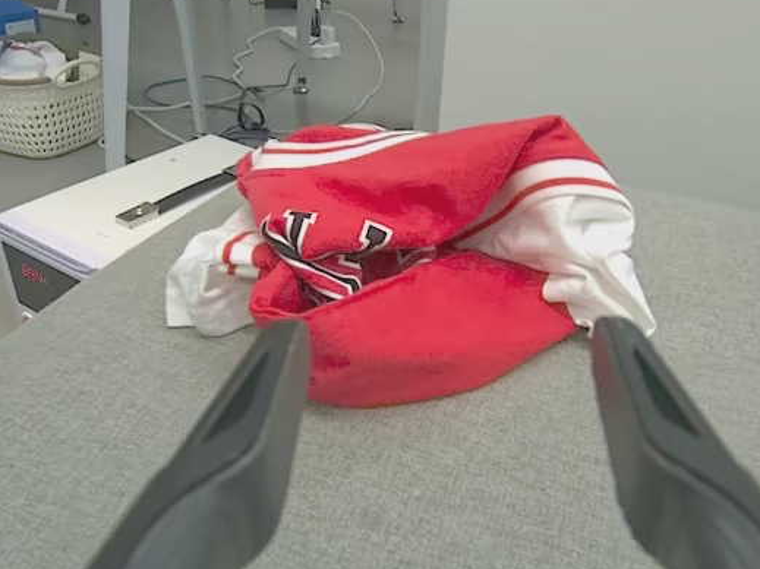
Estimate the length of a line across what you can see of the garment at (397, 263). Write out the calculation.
True size: about 20.7 cm
Edges: (168, 274), (627, 253)
Size in pixels = sqrt((627 - 168)^2 + (274 - 253)^2) = 459 px
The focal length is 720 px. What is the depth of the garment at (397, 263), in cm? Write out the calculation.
Distance = focal length * true size / size in pixels = 720 * 20.7 / 459 = 32.5 cm
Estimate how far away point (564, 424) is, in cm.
28.4
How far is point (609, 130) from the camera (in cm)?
73.0
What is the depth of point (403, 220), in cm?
31.7
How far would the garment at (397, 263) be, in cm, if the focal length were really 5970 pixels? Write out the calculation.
Distance = focal length * true size / size in pixels = 5970 * 20.7 / 459 = 269.2 cm
